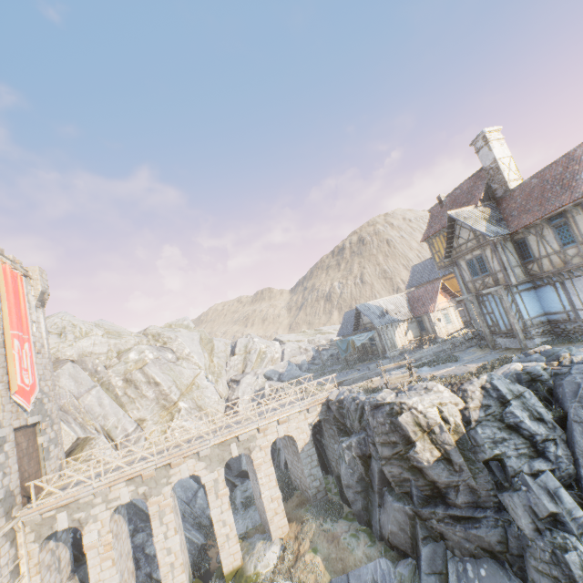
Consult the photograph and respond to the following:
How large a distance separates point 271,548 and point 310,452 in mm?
5469

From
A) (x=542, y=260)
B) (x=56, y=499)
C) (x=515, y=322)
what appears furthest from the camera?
(x=515, y=322)

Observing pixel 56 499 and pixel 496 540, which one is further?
pixel 56 499

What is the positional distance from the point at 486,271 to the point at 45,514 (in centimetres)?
2860

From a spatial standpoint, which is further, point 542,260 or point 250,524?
point 250,524

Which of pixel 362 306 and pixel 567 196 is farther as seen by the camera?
pixel 362 306

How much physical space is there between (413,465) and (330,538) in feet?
22.9

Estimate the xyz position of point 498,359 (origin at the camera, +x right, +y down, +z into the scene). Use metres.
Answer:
(11.11, 3.64, 15.62)

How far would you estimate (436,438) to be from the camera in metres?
12.7

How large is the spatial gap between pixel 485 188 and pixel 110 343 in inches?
1522

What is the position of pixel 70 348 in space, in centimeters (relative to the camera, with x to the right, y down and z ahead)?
(-2162, 557, 2853)

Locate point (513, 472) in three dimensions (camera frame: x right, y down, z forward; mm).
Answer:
(8240, 6717, 10828)

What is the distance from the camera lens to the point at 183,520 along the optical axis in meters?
22.6

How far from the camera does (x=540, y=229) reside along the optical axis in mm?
16516

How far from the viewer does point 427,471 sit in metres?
12.8

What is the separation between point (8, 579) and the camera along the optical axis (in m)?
12.6

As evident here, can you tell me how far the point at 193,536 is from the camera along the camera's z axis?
21.2 m

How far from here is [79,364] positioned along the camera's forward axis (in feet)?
93.8

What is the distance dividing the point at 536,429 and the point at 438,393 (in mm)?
3516

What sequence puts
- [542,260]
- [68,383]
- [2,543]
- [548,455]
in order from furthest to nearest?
[68,383], [542,260], [2,543], [548,455]

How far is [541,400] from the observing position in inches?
492

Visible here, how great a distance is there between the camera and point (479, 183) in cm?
2173

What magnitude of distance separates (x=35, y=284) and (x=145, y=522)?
18683 mm
